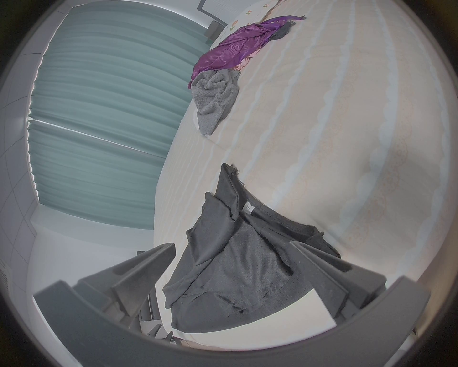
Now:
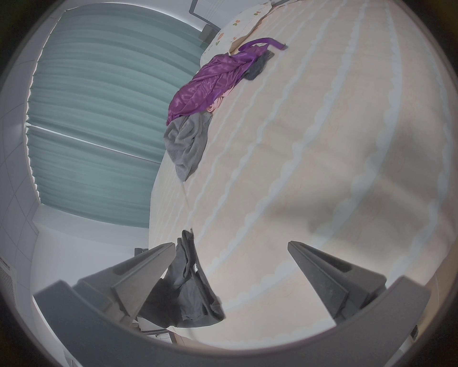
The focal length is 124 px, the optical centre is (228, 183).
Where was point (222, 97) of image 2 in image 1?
[249, 58]
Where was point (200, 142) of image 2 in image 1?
[234, 86]
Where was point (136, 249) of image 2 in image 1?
[138, 252]
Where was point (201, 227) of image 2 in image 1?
[252, 150]
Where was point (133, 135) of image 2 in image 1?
[137, 128]
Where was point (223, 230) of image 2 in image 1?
[294, 127]
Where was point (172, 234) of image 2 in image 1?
[191, 202]
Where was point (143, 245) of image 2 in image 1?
[146, 248]
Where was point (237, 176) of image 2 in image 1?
[295, 81]
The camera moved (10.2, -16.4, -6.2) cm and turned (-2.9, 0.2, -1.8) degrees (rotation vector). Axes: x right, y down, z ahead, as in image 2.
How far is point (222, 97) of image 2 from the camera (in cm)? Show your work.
Match in image 1: (249, 58)
Lens distortion: too large to triangulate
Estimated depth ≈ 34.8 cm
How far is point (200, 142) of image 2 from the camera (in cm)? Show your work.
Match in image 1: (234, 86)
Lens distortion: too large to triangulate
Estimated depth ≈ 34.0 cm
